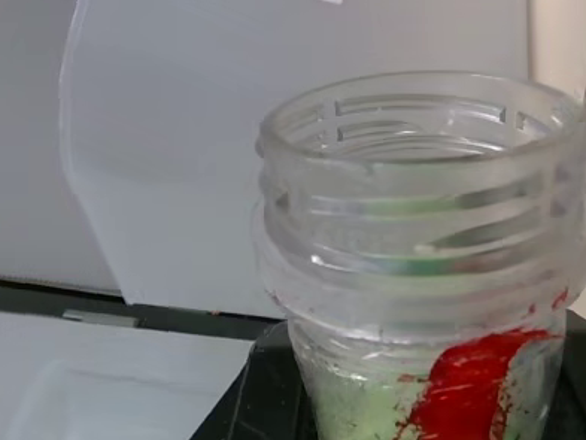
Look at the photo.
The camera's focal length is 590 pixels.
Question: Which is nearer to us in this shot, the spot at (127, 96) or the spot at (111, 258)?
Answer: the spot at (127, 96)

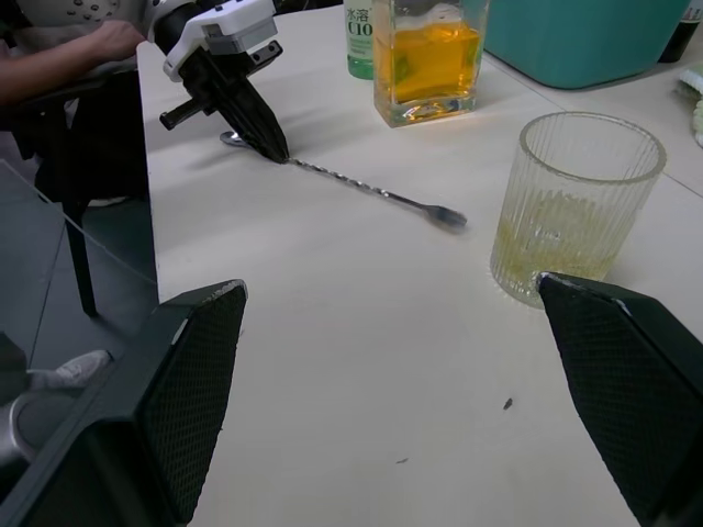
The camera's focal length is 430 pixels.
Question: Which is nearer to us in this shot, the spot at (317, 192) or the spot at (174, 310)?
Answer: the spot at (174, 310)

